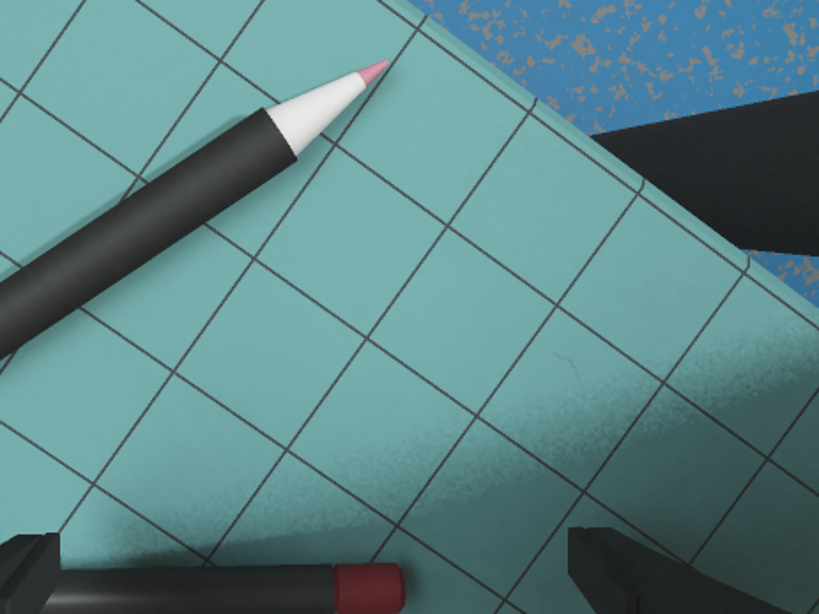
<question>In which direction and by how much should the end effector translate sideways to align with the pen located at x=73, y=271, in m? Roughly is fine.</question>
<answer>Estimate: 0.04m to the left.</answer>
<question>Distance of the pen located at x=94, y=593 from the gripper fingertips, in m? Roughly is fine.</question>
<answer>Distance is 0.04m.</answer>
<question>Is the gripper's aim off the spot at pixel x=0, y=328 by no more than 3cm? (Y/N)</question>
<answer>N</answer>
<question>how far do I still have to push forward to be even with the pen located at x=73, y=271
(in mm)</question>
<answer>It's 7mm.</answer>
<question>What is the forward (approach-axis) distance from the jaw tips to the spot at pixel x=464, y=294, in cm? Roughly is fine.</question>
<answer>Approx. 2cm.</answer>
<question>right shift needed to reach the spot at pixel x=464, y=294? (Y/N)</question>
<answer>Y</answer>
